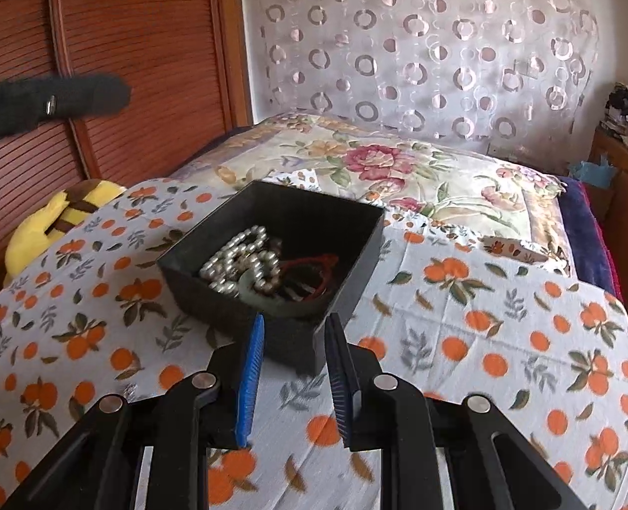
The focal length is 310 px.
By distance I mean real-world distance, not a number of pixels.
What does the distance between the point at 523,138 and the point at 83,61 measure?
221.4 centimetres

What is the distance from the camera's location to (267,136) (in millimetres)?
1169

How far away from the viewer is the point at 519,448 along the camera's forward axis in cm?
4.9

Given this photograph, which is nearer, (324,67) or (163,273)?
(163,273)

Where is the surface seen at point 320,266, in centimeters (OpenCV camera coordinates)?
(0.5, 0.9, 23.3)

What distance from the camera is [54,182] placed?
0.644m

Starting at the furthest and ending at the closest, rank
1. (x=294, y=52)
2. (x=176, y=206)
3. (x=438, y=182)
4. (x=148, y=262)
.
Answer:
1. (x=294, y=52)
2. (x=438, y=182)
3. (x=176, y=206)
4. (x=148, y=262)

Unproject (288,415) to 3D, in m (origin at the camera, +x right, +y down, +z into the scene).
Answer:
(-0.014, 0.098, 0.171)

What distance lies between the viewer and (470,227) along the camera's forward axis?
29.67 inches

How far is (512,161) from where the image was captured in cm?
163.9

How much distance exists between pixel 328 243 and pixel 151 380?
7.14 inches

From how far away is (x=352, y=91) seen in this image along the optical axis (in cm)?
184.7

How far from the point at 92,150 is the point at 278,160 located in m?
0.630

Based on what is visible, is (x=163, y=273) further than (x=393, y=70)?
No

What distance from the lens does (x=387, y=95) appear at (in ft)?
5.833

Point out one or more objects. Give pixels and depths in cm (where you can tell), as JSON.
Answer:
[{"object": "red cord bracelet", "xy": [327, 268]}, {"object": "green bangle", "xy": [290, 306]}, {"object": "wooden wardrobe", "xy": [105, 34], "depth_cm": 58.5}, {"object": "white pearl necklace", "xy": [235, 259]}, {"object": "yellow plush toy", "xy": [61, 220], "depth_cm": 48.2}, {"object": "black open box", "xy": [346, 229], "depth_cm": 25.4}]

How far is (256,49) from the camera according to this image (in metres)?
1.867

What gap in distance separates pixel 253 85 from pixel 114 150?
5.289 ft
